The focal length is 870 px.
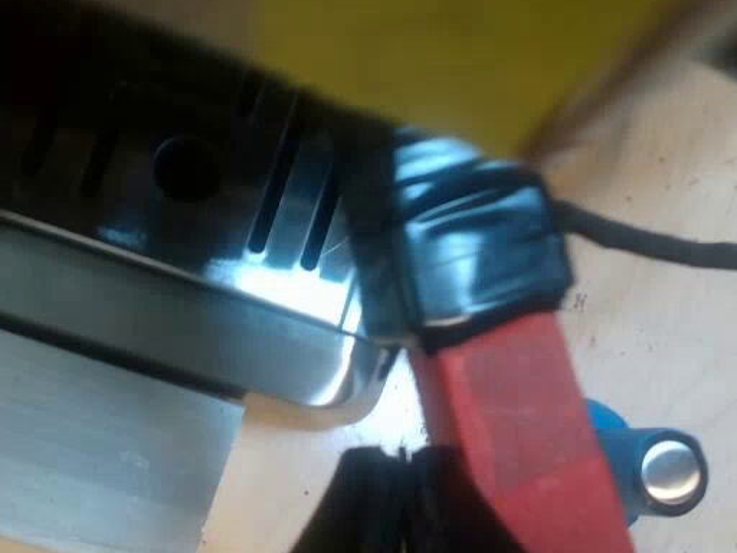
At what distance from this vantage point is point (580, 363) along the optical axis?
1.055 ft

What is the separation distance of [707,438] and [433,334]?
206 millimetres

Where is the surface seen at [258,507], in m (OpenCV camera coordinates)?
(-0.037, 0.077, 0.288)

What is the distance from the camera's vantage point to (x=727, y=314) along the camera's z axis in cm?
33.7

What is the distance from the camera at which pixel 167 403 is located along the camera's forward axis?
9.33 inches

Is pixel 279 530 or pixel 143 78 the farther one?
pixel 279 530

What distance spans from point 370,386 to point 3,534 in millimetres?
105

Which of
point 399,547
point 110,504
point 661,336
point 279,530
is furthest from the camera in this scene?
point 661,336

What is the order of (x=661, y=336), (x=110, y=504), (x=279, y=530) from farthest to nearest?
(x=661, y=336), (x=279, y=530), (x=110, y=504)

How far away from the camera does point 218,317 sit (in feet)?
0.794

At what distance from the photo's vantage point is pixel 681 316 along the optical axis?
1.093 feet

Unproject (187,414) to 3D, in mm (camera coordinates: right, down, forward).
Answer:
(-49, 38, 238)

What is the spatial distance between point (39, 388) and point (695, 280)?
23.9 centimetres

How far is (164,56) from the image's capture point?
0.248 metres

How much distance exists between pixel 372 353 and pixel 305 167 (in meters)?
0.057

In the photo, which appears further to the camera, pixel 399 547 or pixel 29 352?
pixel 29 352

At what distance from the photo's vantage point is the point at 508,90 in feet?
0.230

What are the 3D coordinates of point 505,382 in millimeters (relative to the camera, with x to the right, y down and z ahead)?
(26, 20, 165)

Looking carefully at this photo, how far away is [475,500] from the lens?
0.097 meters

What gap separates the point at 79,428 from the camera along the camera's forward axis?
231mm

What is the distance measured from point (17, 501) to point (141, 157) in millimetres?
97
